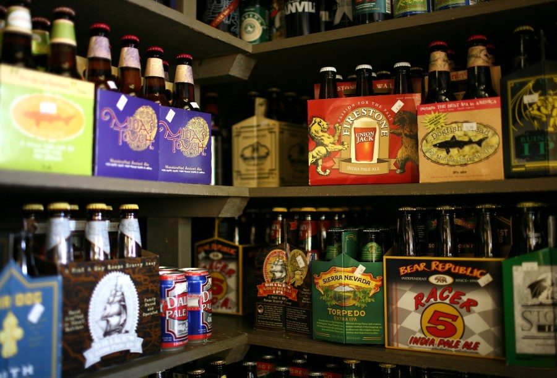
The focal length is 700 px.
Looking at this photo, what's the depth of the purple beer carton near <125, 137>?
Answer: 1009 mm.
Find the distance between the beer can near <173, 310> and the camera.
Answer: 1094 mm.
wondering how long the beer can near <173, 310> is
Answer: 121 mm.
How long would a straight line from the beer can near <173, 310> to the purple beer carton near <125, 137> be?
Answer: 283 mm.
